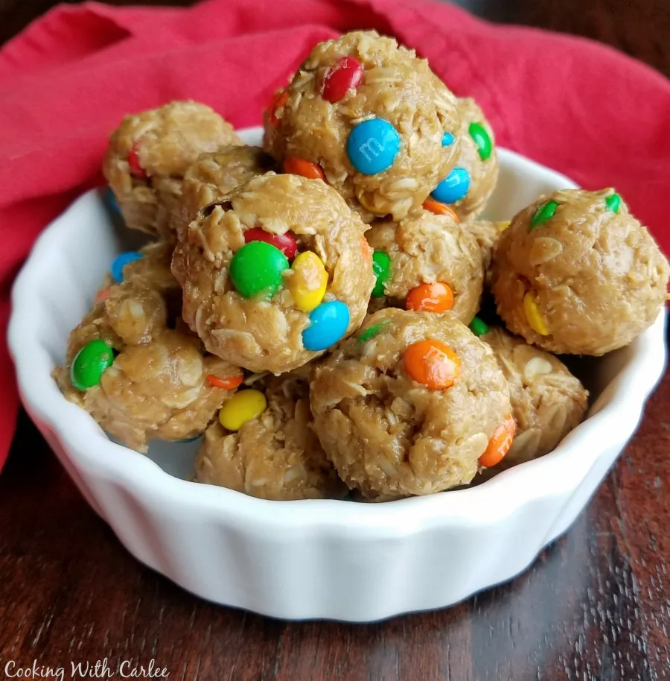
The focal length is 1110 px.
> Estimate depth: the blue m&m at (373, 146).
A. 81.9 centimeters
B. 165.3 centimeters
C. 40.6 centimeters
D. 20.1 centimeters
D.
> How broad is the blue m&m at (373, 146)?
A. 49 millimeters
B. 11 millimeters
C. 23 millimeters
B.
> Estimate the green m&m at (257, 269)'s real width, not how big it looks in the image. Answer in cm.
1.0 centimeters
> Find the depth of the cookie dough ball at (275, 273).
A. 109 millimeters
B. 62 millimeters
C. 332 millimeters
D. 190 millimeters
D.
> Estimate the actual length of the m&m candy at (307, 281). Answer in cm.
1.0 centimeters
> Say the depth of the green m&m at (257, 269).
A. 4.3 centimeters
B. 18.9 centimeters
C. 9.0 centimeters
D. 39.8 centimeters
B.
